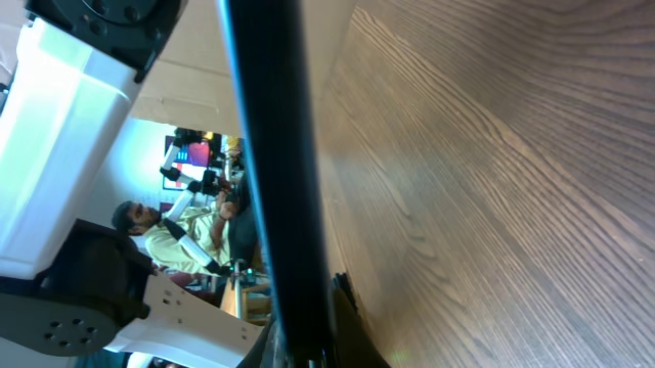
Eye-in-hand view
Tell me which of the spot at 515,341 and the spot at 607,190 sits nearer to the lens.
Should be the spot at 607,190.
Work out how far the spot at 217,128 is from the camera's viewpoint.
Estimated at 31.7in.
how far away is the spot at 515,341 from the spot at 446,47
It's about 13.0in.
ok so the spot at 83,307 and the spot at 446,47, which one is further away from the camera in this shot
It's the spot at 446,47.
